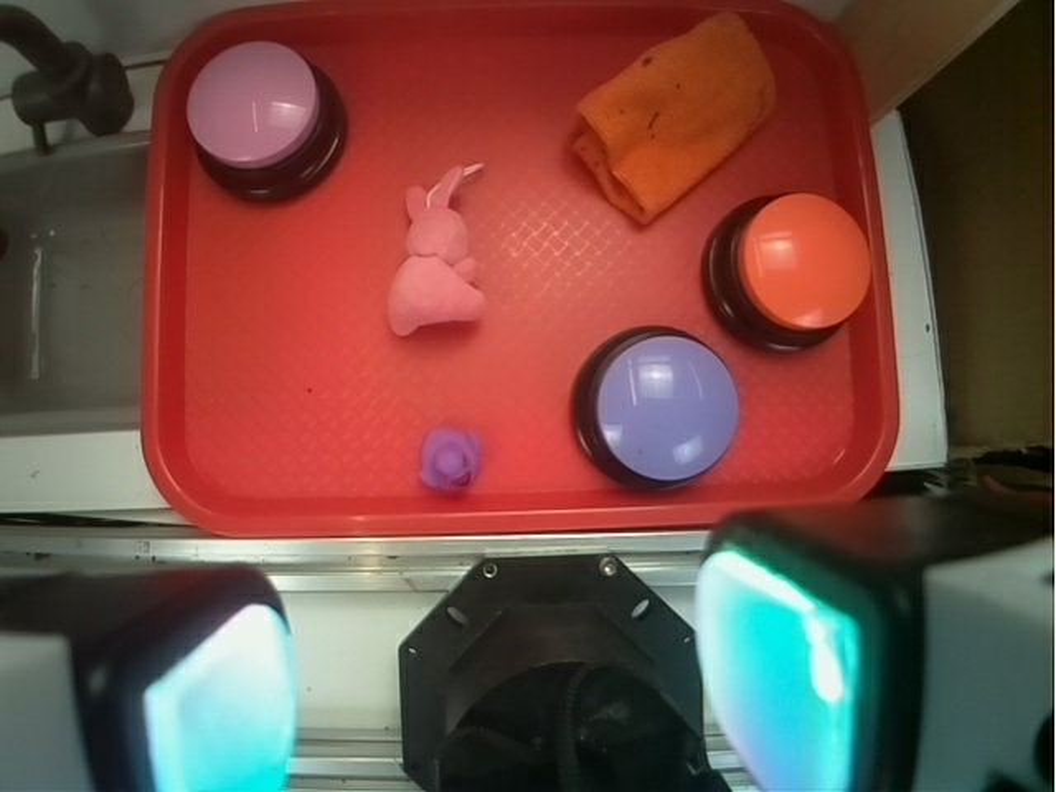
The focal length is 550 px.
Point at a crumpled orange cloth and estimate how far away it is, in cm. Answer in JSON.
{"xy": [677, 113], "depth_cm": 26.8}
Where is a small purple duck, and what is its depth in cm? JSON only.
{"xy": [449, 456], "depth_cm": 26.6}
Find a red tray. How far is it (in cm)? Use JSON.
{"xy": [332, 479], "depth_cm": 28.3}
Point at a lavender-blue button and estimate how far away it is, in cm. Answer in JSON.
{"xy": [660, 406], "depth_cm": 25.6}
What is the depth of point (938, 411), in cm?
30.0
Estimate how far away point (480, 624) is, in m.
0.25
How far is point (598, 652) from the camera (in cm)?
20.0
